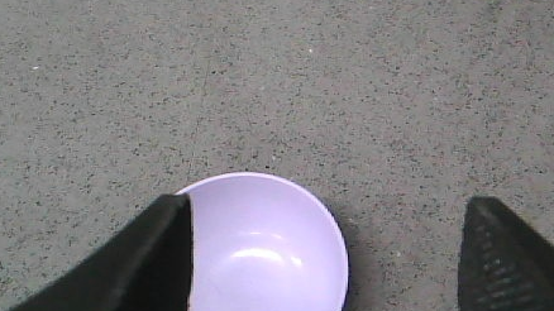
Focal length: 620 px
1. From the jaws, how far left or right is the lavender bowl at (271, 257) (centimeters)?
3.7 centimeters to the left
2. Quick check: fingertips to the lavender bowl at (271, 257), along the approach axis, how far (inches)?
9.7 inches
